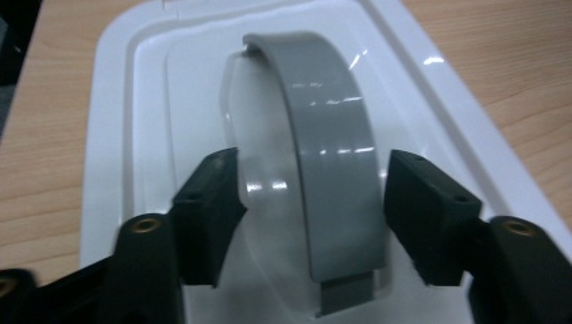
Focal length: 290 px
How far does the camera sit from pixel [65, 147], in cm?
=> approx. 14 cm
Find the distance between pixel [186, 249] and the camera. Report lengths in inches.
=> approx. 3 in
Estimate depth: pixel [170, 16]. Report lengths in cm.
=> approx. 17 cm
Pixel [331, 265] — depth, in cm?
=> approx. 8 cm
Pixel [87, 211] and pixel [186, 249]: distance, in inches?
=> approx. 3 in
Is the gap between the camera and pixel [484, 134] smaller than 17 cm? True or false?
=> true
